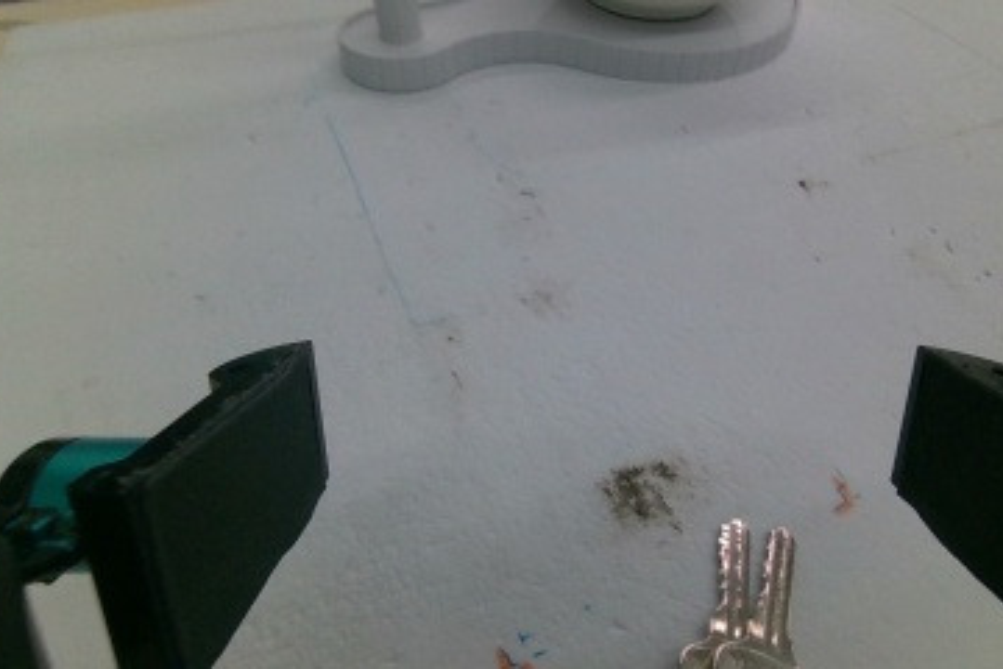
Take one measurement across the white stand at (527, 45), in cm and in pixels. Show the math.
Real size ≈ 22.1 cm
Endpoints: (341, 45), (784, 45)
Size in the image = 784 - 341 = 443 px
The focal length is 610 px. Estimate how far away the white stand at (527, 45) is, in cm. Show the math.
Depth = focal length × real size / size in the image = 610 × 22.1 / 443 = 30.4 cm
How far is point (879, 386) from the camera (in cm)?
18.9
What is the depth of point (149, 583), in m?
0.055
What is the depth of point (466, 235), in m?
0.224
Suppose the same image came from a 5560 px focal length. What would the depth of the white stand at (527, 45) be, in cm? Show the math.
Depth = focal length × real size / size in the image = 5560 × 22.1 / 443 = 277.4 cm
